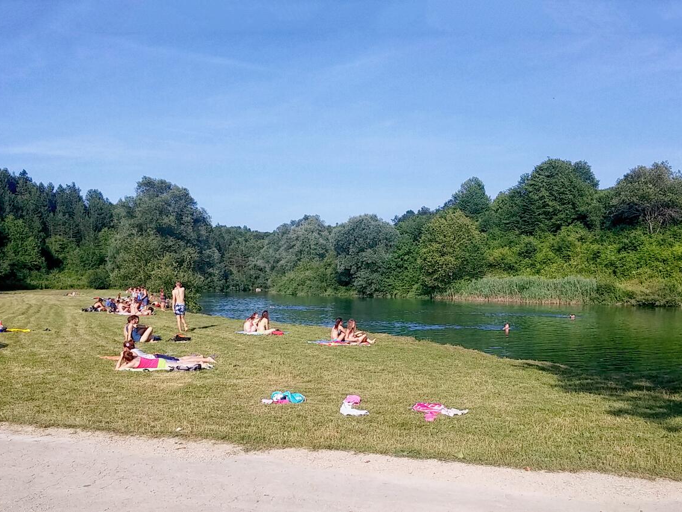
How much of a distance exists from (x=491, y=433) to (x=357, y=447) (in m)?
2.34

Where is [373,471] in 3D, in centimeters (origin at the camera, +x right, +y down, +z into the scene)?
(43, 281, 752)

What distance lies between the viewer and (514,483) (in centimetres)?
708

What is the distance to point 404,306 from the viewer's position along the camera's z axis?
61.1 meters

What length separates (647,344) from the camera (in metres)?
28.9

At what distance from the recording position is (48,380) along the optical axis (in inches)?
513

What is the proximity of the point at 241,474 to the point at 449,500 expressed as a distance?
264 centimetres

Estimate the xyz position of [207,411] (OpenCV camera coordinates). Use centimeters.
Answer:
(-241, 282, 1054)

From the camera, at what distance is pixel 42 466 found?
7673mm

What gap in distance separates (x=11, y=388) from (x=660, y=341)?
97.9ft

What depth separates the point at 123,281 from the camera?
4960 cm

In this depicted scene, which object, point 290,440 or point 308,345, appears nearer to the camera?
point 290,440

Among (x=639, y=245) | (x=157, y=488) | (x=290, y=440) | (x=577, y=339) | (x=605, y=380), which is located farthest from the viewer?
(x=639, y=245)

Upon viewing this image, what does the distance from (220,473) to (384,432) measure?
9.48 ft

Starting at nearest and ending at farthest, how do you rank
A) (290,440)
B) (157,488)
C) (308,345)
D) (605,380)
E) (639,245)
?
(157,488) → (290,440) → (605,380) → (308,345) → (639,245)

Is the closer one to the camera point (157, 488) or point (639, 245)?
point (157, 488)

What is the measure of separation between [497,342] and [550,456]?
2232 centimetres

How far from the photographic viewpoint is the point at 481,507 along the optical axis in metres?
6.37

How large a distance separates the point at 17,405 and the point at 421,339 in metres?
21.3

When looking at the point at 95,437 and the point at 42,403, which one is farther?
the point at 42,403

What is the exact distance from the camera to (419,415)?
10439 mm

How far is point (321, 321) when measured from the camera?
141 feet

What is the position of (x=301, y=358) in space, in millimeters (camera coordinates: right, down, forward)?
(-1190, 3116, 17636)
